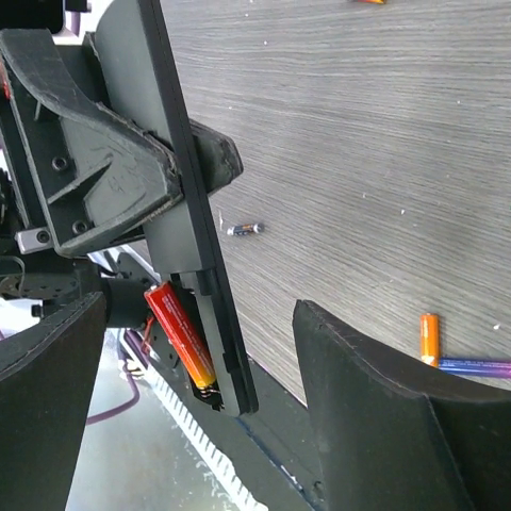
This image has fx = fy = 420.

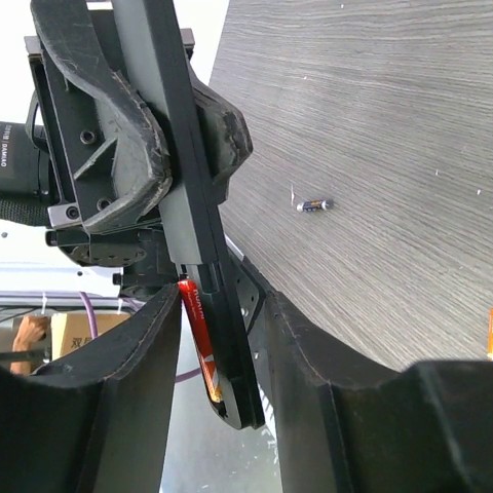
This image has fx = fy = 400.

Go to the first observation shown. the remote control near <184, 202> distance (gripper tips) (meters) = 0.04
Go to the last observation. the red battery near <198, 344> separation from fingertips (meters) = 0.02
